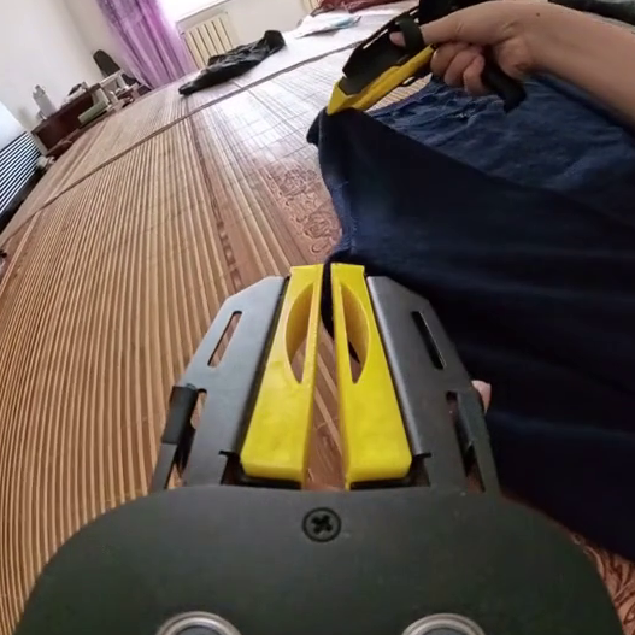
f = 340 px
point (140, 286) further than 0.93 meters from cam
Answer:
no
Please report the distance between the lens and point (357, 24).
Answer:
around 1.071 meters
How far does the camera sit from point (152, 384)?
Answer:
around 0.321 meters
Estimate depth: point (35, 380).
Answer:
around 0.382 meters
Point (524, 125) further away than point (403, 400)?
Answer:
yes
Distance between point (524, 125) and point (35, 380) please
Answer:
around 0.779 meters
